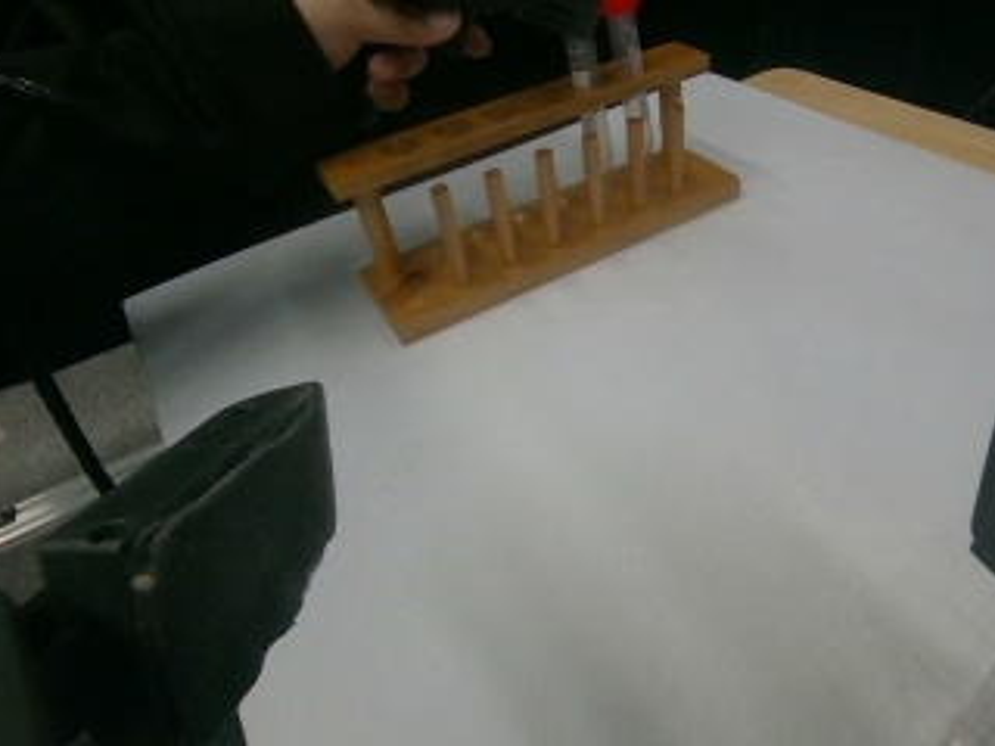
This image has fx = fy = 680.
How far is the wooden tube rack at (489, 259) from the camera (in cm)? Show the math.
Actual size ~ 20.2 cm
Opposite edges: (373, 248), (682, 125)
Apparent size = sqrt((682 - 373)**2 + (248 - 125)**2) = 333 px
Distance = focal length * actual size / apparent size = 680 * 20.2 / 333 = 41.2 cm
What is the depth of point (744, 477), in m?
0.284
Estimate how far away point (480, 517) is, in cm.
28.2
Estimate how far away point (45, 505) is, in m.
1.201
